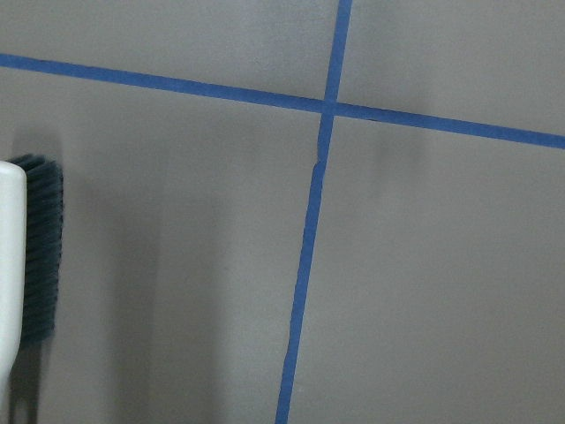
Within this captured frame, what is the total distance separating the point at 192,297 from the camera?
331 mm

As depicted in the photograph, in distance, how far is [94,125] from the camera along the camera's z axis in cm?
31.8

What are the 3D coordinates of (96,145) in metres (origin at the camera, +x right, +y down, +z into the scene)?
(-0.146, -0.051, 0.319)

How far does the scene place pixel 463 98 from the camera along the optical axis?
0.320 meters

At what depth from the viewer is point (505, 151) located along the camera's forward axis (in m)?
0.324

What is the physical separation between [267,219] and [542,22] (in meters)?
0.264

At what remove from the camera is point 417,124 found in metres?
0.322

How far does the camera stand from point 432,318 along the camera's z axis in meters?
0.335

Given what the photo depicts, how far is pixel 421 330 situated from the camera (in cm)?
33.6

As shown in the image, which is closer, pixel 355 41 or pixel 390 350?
pixel 355 41

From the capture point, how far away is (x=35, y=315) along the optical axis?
329 millimetres

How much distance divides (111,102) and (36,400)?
25.2cm

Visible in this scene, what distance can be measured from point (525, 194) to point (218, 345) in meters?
0.277

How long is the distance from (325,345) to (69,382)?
0.698 feet

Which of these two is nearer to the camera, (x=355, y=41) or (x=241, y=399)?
(x=355, y=41)

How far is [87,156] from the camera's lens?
0.320 meters

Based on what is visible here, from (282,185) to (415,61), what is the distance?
142 mm

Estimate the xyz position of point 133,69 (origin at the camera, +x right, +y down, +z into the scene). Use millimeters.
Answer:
(-116, -109, 315)

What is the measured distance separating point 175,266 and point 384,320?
17.6 cm

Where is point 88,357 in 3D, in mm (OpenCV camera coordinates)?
(-159, 120, 333)
